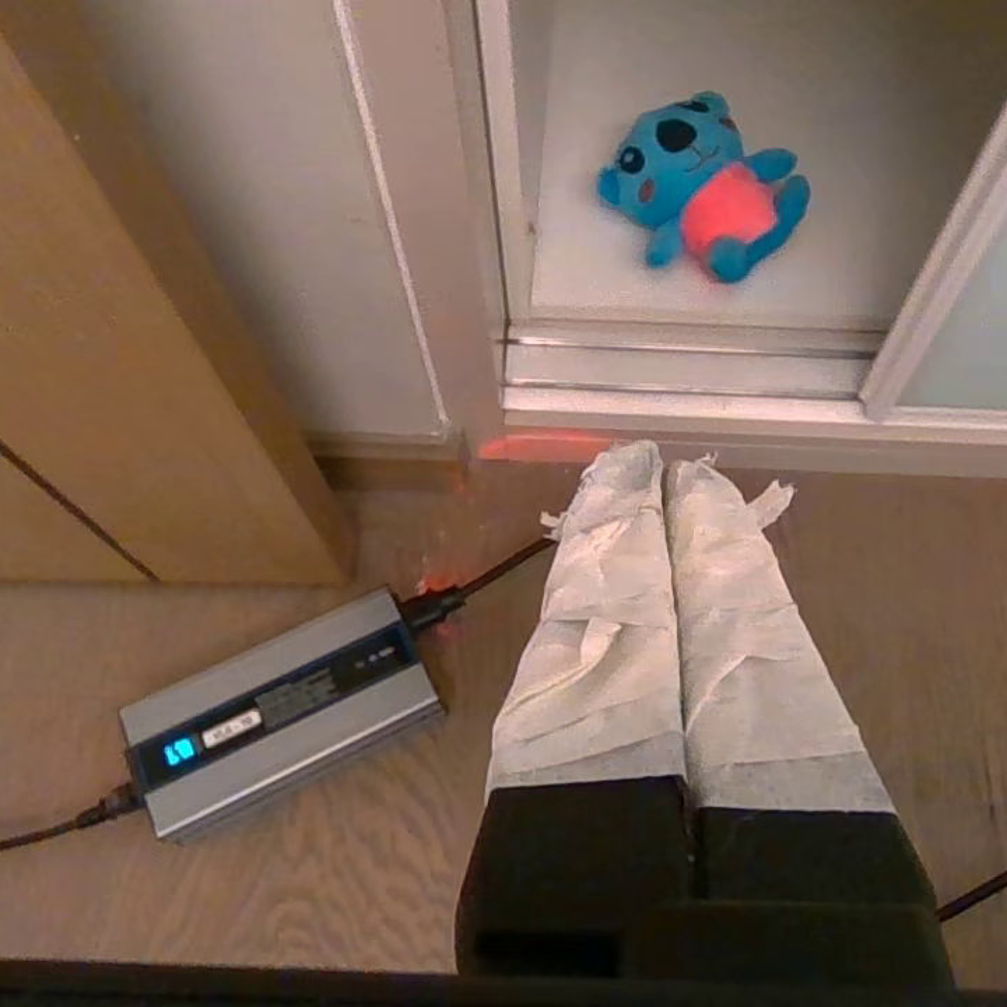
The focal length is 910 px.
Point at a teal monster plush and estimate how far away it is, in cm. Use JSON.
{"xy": [716, 200], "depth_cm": 75.5}
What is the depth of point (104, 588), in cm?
77.5
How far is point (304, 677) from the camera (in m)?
0.689
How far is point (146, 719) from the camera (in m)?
0.675
